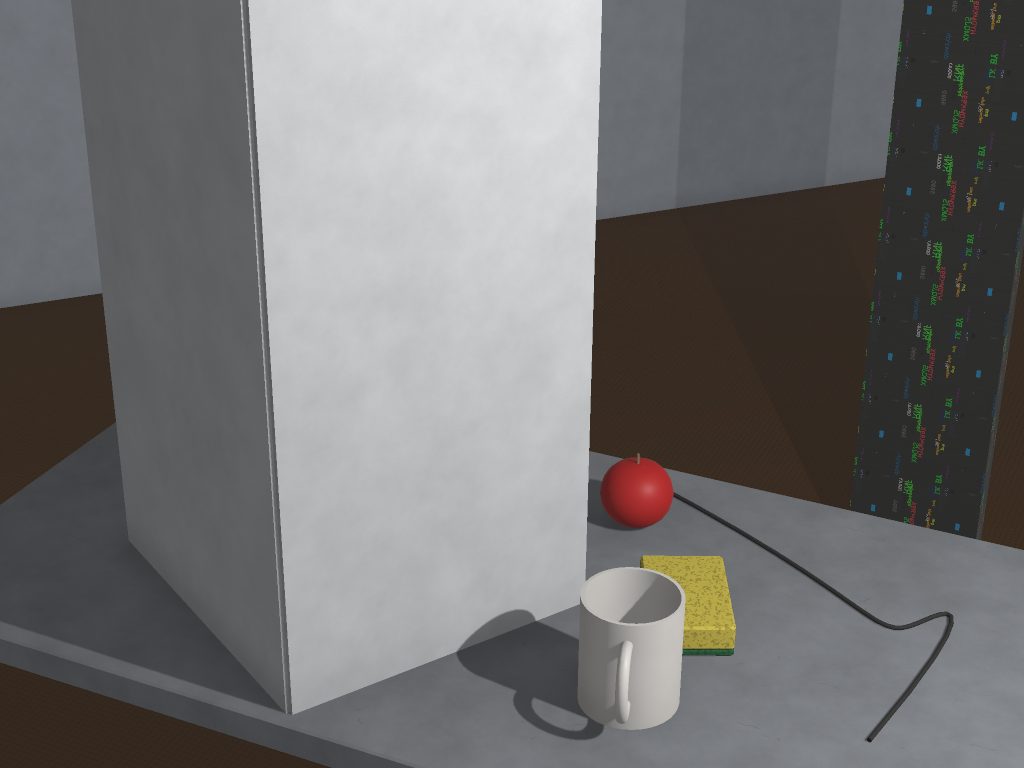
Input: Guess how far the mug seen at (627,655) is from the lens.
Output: 1.38m.
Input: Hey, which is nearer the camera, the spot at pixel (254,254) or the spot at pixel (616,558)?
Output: The spot at pixel (254,254).
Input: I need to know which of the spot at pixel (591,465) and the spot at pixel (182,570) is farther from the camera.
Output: The spot at pixel (591,465).
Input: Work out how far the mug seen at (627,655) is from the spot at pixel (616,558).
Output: 0.28m.
